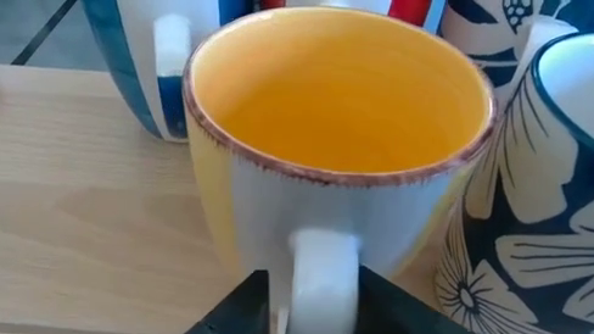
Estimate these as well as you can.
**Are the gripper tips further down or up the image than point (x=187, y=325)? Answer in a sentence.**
The gripper tips are further up in the image.

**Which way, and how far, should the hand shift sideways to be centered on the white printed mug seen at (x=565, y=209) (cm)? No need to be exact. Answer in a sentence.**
The lateral shift required before the jaws line up with the white printed mug seen at (x=565, y=209) is 7 centimetres to the right.

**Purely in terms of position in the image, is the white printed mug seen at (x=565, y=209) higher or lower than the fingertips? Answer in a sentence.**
The white printed mug seen at (x=565, y=209) is higher in the image.

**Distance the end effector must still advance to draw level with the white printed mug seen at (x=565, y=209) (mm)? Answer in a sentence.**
The approach depth from the fingertips to the white printed mug seen at (x=565, y=209) is about 5 millimetres.

